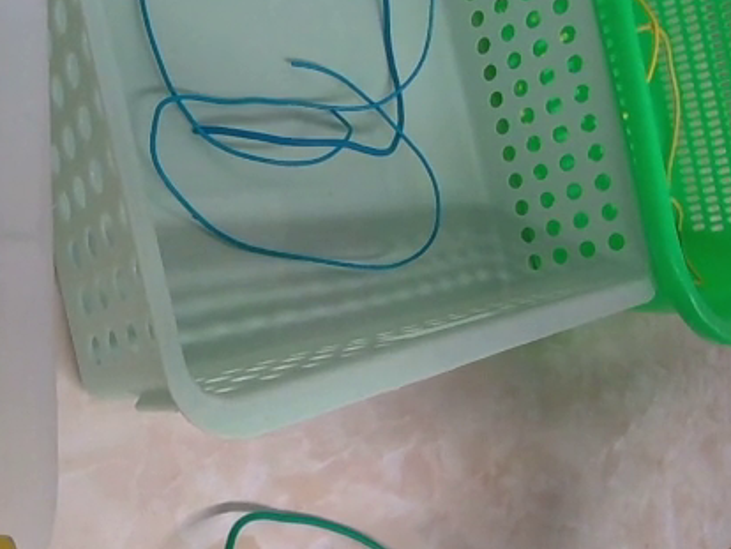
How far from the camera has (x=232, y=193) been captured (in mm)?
274

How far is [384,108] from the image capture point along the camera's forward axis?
0.341 meters

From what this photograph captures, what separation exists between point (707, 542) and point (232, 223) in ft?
1.392

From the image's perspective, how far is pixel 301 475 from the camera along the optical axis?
27.0 centimetres

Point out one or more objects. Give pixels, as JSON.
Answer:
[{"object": "green cable", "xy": [348, 533]}]

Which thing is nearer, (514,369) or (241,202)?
(241,202)

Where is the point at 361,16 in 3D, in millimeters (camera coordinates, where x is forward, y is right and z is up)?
(344, -2, 124)

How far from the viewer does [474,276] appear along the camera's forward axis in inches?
14.22

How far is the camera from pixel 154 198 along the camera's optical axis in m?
0.252

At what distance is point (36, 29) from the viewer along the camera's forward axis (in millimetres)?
128

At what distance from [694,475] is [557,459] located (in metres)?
0.173

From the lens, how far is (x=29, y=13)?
128mm

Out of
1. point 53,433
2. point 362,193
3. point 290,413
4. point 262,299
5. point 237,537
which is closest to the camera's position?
point 53,433

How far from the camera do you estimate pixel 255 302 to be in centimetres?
27.0

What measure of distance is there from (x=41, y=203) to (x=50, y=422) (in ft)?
0.127

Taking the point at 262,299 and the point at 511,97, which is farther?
the point at 511,97

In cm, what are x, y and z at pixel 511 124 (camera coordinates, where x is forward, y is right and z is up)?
(36.7, 7.6, 7.7)

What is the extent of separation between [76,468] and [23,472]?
11.5 centimetres
